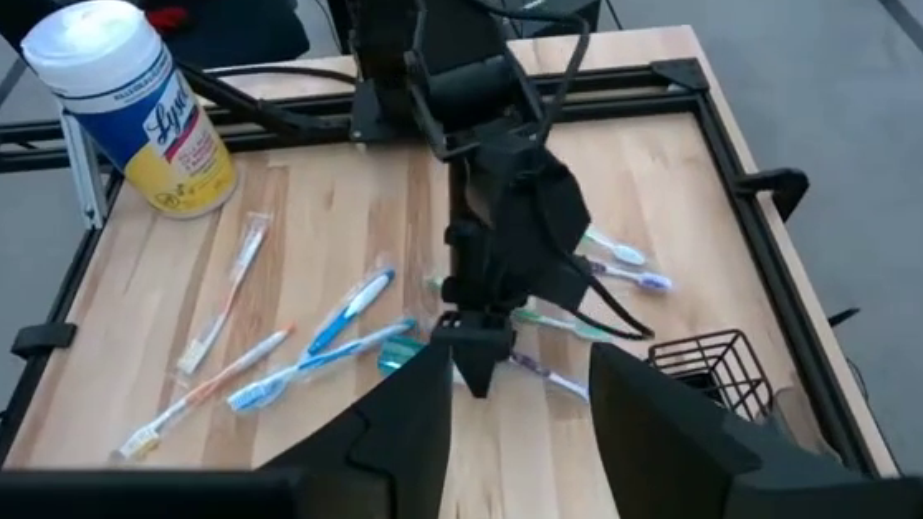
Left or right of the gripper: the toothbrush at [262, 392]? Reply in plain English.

Pretty sure it's left.

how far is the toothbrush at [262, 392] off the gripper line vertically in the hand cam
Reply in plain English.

Shift 22.3 cm down to line up.

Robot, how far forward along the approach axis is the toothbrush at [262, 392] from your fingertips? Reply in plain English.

About 32.6 cm.

